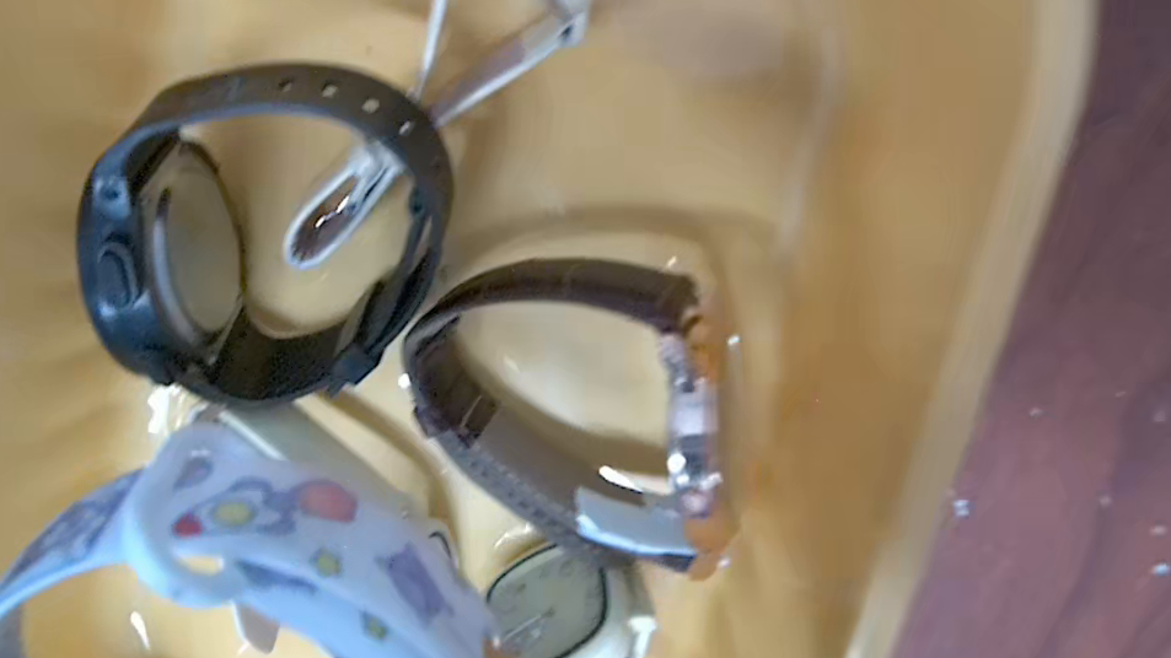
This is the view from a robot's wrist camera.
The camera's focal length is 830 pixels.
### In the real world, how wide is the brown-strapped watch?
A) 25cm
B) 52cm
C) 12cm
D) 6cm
D

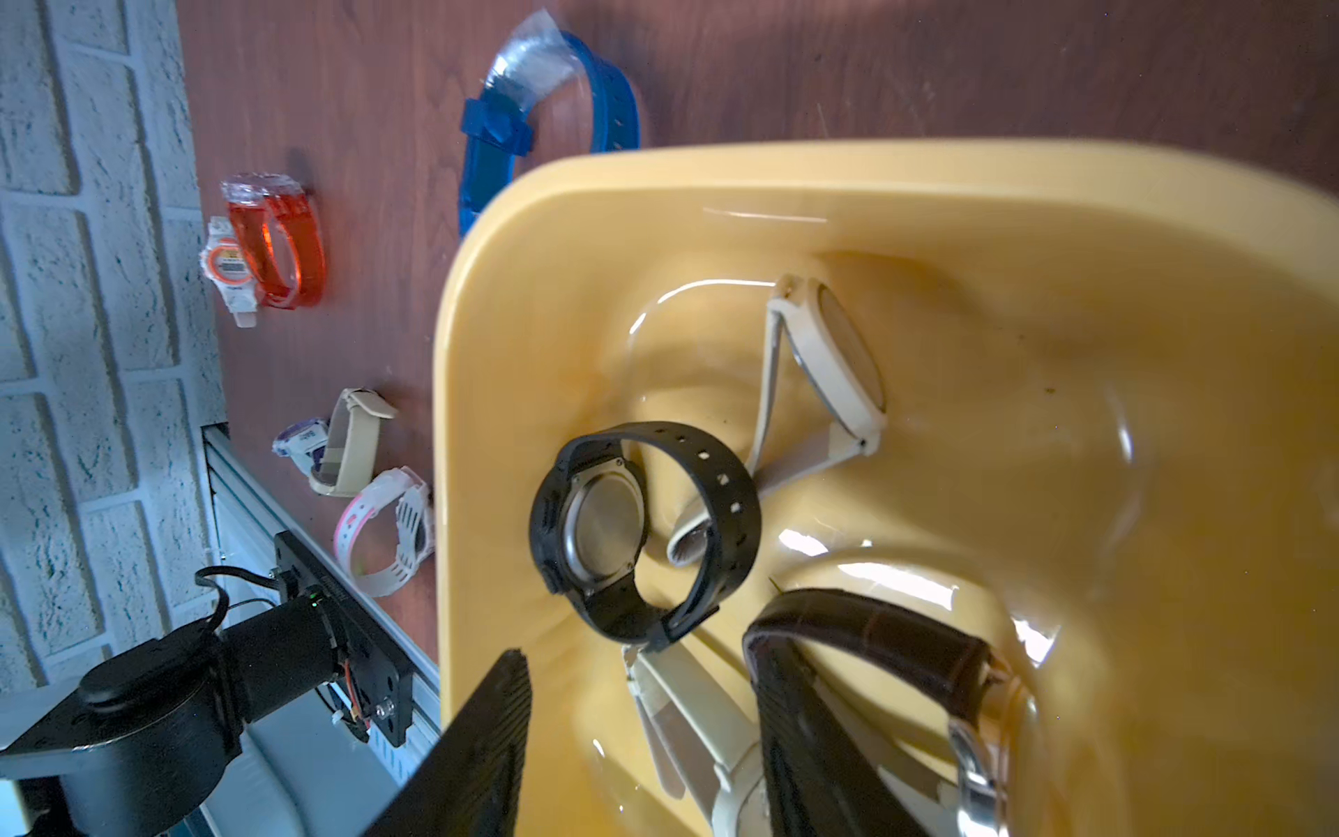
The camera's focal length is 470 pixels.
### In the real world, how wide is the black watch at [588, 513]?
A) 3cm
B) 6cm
B

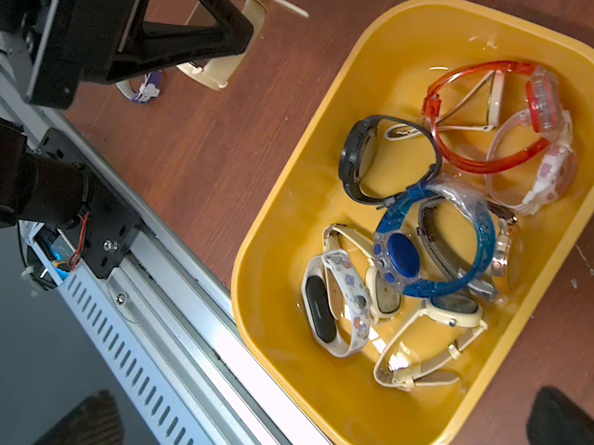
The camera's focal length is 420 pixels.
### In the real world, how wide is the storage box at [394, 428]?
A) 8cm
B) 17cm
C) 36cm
B

